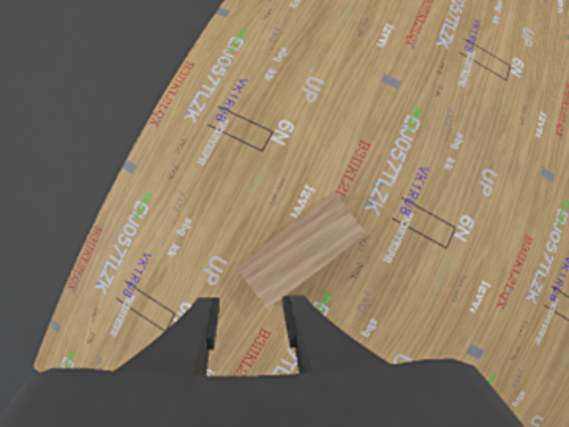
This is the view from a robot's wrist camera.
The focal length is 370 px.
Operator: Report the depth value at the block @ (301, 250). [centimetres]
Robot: 29.5 centimetres
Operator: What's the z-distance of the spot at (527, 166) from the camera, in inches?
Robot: 12.7 inches
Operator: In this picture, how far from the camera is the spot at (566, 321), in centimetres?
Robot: 30.5 centimetres
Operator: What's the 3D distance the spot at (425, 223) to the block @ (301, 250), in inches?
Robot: 4.8 inches
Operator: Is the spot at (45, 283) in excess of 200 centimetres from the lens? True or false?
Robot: false
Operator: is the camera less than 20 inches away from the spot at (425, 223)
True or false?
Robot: true
